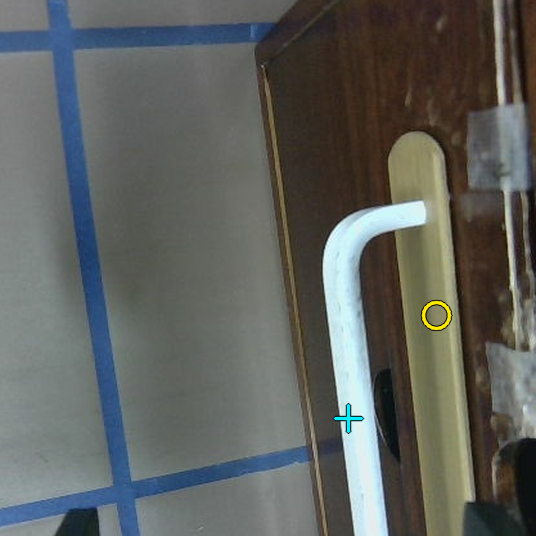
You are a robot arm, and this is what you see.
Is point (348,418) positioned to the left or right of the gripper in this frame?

right

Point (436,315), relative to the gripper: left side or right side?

right

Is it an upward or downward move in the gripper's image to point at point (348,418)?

up

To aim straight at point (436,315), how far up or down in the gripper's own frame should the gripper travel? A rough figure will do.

2 inches up

